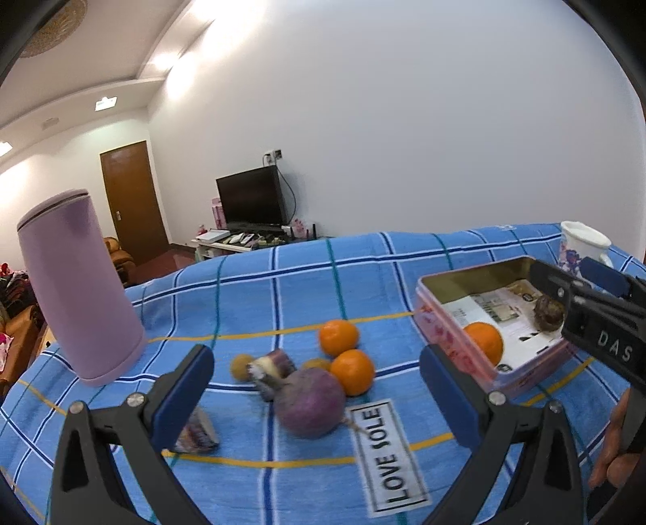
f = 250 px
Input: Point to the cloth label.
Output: (389, 454)
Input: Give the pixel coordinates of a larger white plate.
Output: Not in this picture
